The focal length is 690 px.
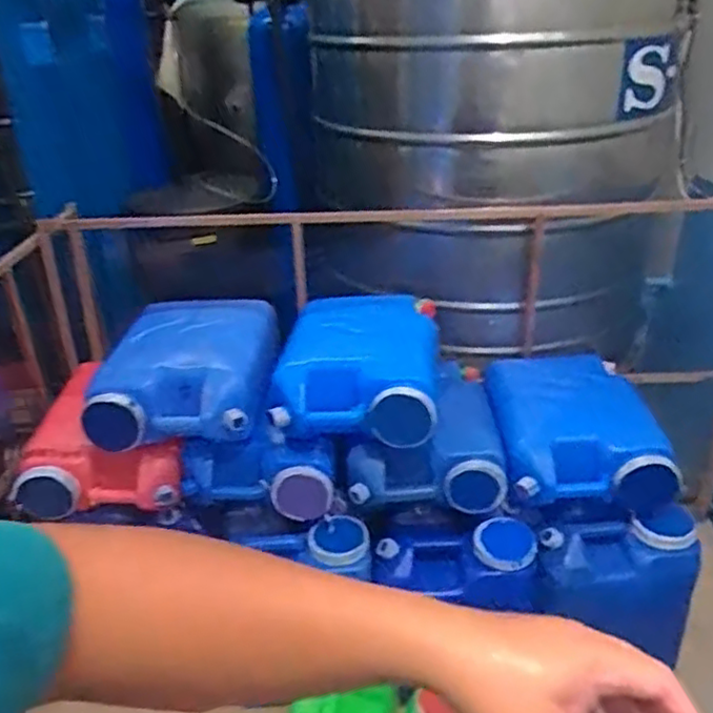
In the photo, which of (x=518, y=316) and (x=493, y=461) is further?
(x=518, y=316)

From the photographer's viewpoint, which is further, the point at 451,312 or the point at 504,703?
the point at 451,312

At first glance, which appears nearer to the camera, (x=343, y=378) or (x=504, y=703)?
(x=504, y=703)

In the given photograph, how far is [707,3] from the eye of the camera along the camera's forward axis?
160.6 cm

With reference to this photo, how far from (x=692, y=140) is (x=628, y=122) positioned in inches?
11.23

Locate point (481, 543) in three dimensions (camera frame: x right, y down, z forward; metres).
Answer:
(0.257, 0.385, 1.419)

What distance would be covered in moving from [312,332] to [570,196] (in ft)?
2.737

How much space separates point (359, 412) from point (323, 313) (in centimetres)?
27.0

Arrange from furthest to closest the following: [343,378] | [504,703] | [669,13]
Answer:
1. [669,13]
2. [343,378]
3. [504,703]

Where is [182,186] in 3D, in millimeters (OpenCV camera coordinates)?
(-575, -562, 2277)

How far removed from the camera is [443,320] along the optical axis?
5.604ft

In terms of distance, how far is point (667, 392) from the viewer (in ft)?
6.019

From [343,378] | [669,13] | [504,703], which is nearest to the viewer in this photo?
[504,703]

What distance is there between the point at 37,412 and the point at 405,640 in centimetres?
177.0

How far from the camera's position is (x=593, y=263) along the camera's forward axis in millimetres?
1701

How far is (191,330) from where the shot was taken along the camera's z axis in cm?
152.4

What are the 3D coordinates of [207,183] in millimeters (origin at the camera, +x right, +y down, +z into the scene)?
(-459, -533, 2122)

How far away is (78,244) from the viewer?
1.658 m

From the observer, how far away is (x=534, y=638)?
1.277 feet

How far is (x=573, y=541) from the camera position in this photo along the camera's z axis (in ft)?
4.691

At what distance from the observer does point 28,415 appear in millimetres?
1892

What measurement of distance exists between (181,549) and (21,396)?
5.442 feet

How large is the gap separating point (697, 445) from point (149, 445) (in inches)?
56.58
